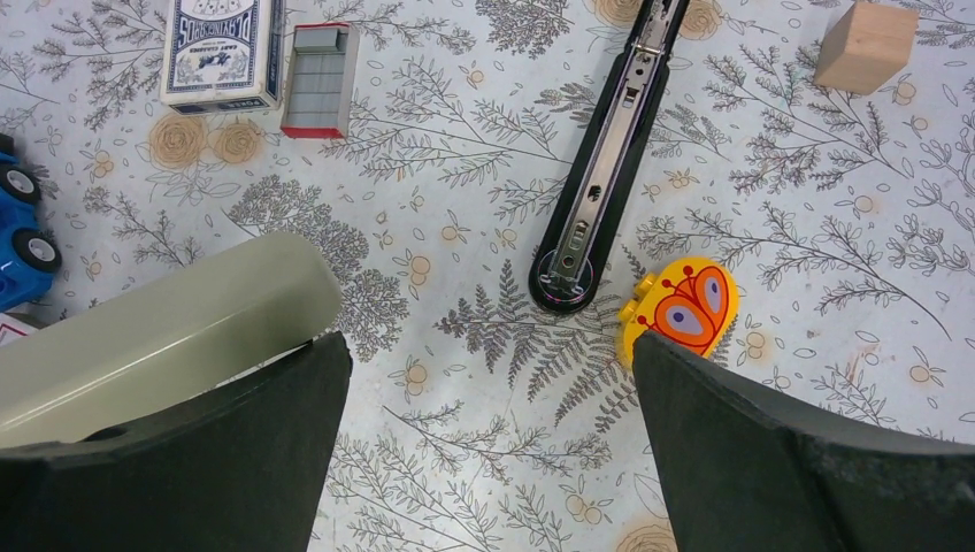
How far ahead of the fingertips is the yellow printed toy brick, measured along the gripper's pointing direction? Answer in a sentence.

That'd be 5.8 centimeters.

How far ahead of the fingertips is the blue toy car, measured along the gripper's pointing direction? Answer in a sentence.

That'd be 11.3 centimeters.

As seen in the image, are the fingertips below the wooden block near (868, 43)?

Yes.

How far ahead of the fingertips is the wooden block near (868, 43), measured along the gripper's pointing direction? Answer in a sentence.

That'd be 16.5 centimeters.

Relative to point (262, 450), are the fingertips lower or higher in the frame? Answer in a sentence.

The fingertips are higher in the frame.

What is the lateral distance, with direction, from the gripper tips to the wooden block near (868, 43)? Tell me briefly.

For the wooden block near (868, 43): 18.7 centimeters to the right.

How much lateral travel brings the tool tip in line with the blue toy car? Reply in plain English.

Roughly 26.7 centimeters to the left for the blue toy car.

